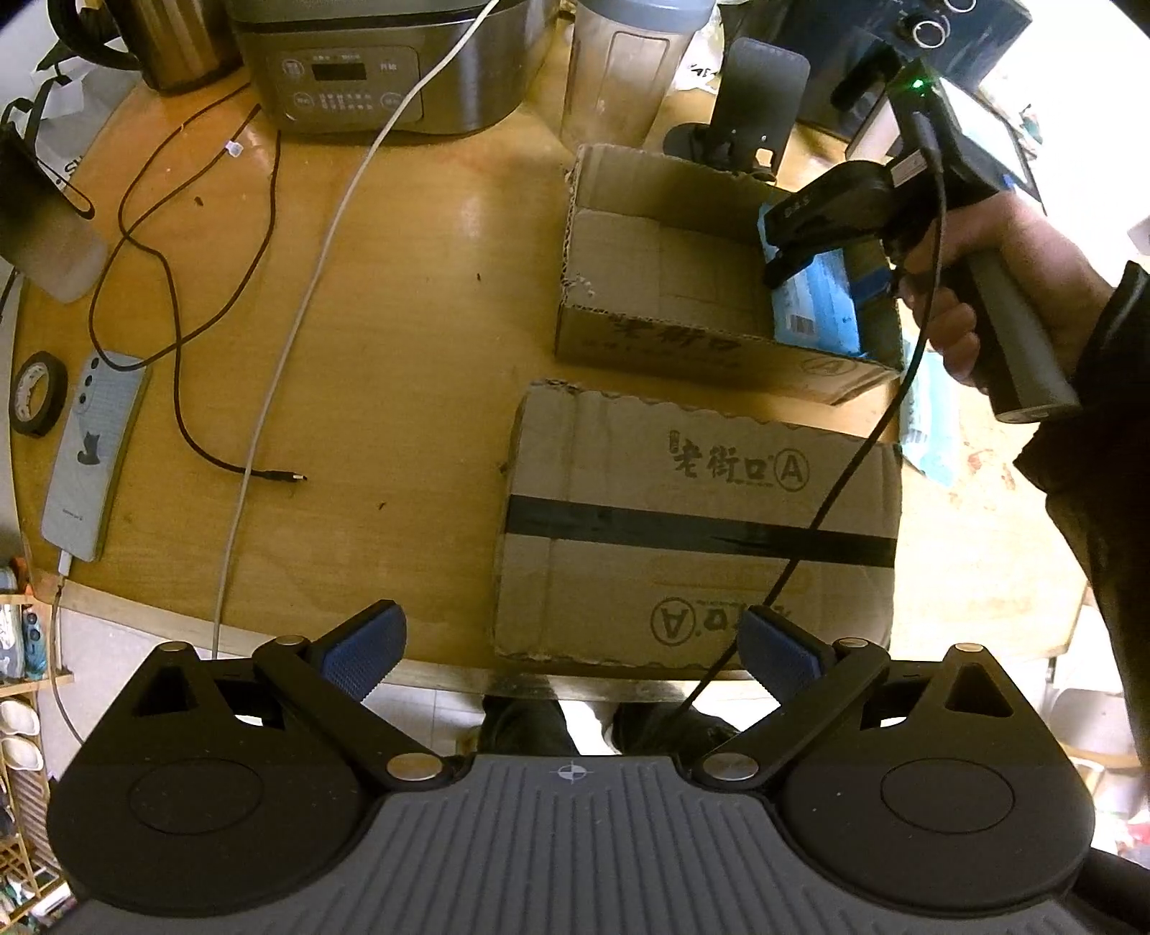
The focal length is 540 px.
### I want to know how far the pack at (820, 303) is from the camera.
30.2 centimetres

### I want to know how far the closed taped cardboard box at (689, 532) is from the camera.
24.3 centimetres

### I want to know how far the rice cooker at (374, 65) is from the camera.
23.3 centimetres

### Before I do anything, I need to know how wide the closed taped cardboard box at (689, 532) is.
12.4 centimetres

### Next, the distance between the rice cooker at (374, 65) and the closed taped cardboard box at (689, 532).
32.8 centimetres

